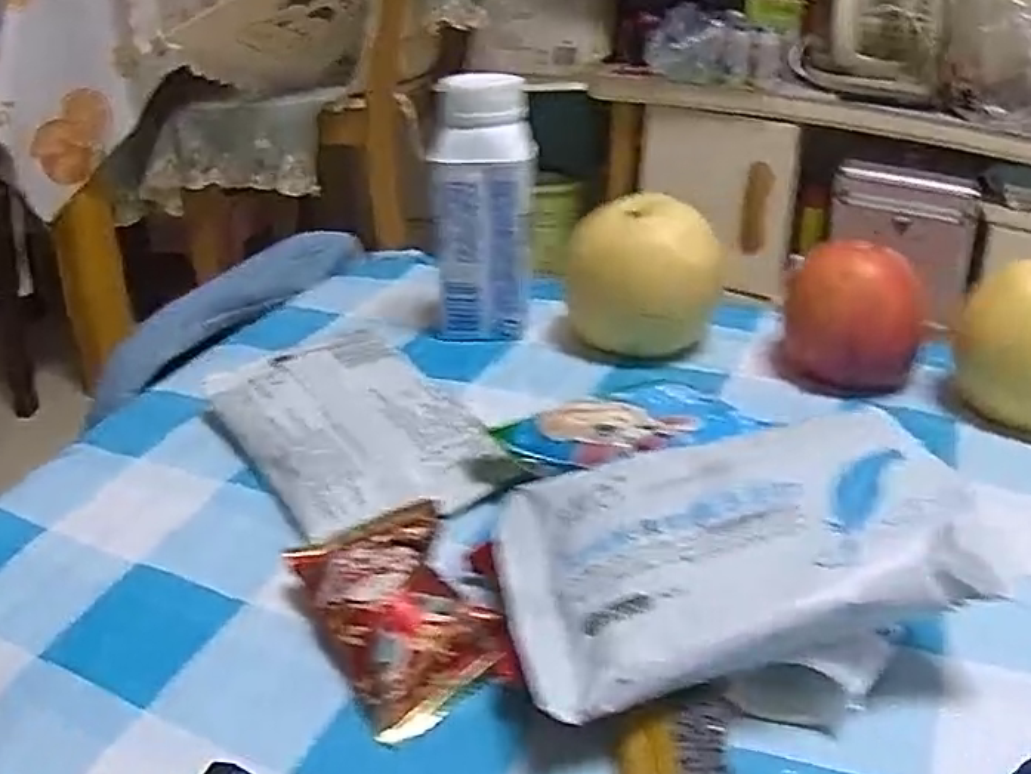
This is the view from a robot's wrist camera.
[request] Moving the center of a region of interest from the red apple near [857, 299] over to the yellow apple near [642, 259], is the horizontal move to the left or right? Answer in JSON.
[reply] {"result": "left"}
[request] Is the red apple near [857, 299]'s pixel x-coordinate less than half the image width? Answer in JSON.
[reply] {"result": "no"}
